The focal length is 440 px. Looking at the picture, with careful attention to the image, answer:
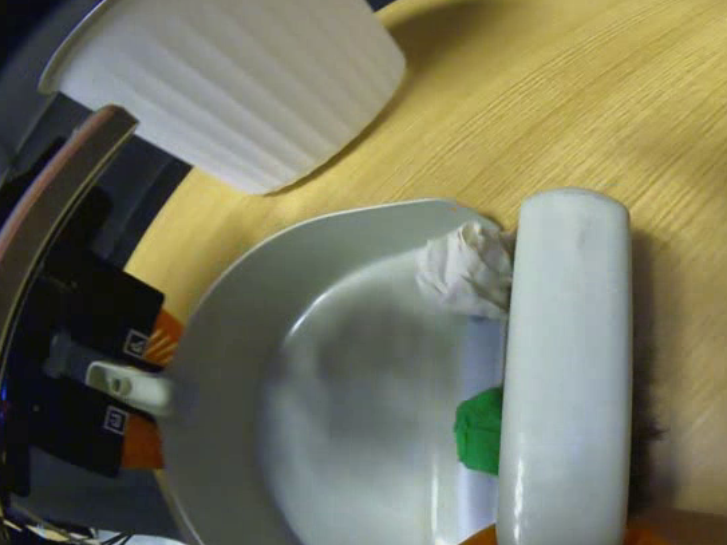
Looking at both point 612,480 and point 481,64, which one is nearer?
point 612,480

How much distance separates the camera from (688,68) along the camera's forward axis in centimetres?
17.9

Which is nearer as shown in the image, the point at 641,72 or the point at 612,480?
the point at 612,480

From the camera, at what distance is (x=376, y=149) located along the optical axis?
292 millimetres

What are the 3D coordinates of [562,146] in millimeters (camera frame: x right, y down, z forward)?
(98, -80, 202)

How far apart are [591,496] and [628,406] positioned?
31 mm

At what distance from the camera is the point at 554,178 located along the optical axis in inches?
7.69

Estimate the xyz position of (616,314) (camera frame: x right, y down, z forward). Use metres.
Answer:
(0.069, 0.012, 0.103)

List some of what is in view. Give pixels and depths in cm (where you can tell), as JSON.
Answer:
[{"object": "bin", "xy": [234, 70]}, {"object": "grey broom", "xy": [562, 379], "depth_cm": 10.0}, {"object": "white wad", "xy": [466, 268]}]

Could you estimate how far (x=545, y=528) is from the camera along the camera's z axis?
85mm

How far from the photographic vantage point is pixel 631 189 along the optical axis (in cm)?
16.8

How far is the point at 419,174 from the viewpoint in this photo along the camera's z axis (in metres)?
0.252

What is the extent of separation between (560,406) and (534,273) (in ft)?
0.146

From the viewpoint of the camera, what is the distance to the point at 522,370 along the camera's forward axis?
107mm

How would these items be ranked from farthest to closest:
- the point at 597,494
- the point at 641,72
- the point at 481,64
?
the point at 481,64, the point at 641,72, the point at 597,494

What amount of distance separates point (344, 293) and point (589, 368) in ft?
0.496

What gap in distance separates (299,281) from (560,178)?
0.492ft

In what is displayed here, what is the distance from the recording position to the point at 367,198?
0.884 feet
